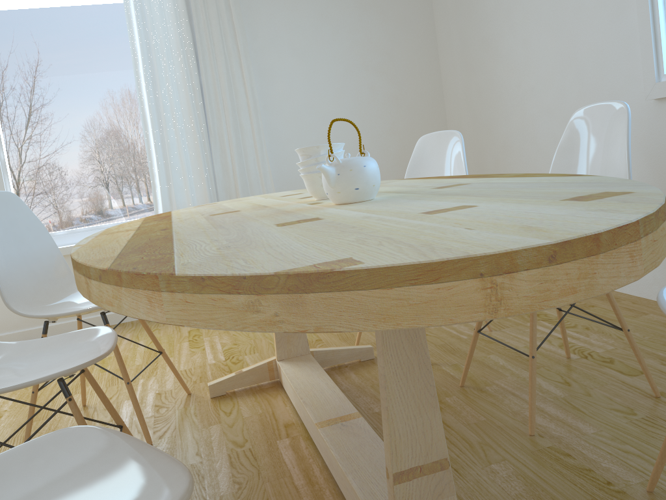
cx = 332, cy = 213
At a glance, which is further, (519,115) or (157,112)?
(157,112)

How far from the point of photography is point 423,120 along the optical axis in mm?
4200

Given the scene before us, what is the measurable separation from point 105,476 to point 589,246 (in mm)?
682

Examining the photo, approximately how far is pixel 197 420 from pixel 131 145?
224 cm

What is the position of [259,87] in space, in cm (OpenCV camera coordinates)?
(-49, -85, 386)

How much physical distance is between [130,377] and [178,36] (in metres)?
2.11

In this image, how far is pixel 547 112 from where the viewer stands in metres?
3.14

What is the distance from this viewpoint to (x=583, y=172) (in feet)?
6.28

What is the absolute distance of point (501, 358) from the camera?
220cm

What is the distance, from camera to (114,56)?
3.70 m

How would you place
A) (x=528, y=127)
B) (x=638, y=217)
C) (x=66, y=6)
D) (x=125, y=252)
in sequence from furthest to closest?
1. (x=66, y=6)
2. (x=528, y=127)
3. (x=125, y=252)
4. (x=638, y=217)

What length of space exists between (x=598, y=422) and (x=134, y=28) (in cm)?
330

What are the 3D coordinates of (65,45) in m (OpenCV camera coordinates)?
(-1.68, -1.06, 3.61)

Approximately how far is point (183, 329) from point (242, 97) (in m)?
1.52

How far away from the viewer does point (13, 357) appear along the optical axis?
147cm

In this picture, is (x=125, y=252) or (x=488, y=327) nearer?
(x=125, y=252)

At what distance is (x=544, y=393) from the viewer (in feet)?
6.10

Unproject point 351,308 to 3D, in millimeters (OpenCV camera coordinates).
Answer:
(19, 98, 591)

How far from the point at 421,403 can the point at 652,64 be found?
6.58ft

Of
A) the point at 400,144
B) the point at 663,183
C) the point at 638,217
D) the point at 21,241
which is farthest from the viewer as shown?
the point at 400,144

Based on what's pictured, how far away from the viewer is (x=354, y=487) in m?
1.31

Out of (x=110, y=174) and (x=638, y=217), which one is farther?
(x=110, y=174)

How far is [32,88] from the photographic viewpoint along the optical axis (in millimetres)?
3575
